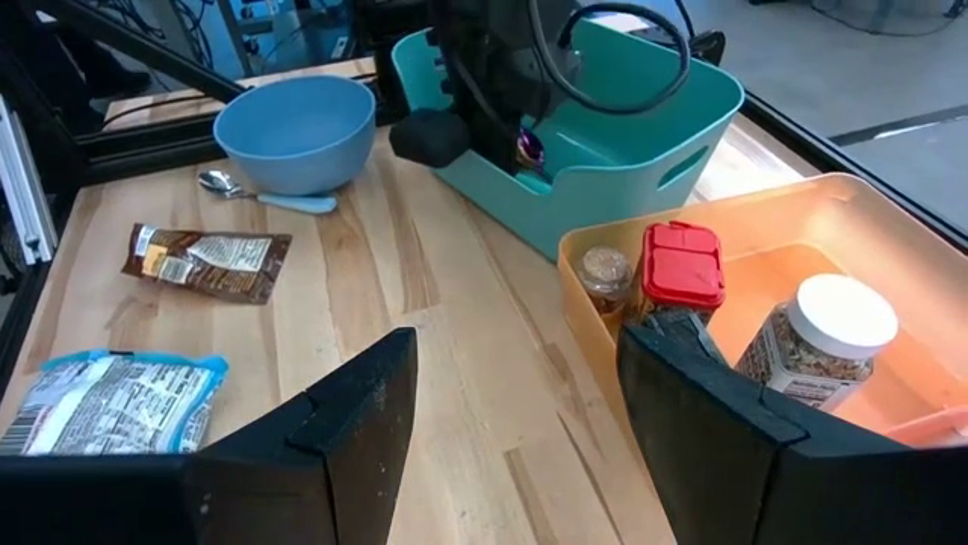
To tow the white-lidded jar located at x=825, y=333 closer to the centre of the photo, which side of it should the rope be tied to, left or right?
Left
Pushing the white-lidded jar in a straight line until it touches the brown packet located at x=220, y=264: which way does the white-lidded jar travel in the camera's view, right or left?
Left
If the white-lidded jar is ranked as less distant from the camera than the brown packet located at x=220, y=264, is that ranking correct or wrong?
Correct
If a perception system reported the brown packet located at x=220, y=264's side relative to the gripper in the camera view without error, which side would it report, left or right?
Left
